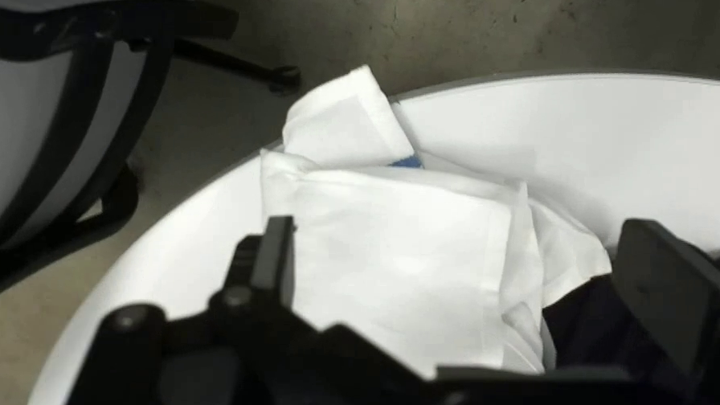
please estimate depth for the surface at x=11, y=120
The depth is 519 mm.
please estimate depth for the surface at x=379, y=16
The depth is 1184 mm.
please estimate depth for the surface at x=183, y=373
The depth is 111 mm.
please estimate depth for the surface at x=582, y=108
The depth is 385 mm.
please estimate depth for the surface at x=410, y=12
The depth is 1178 mm.
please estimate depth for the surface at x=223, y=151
The depth is 1297 mm.
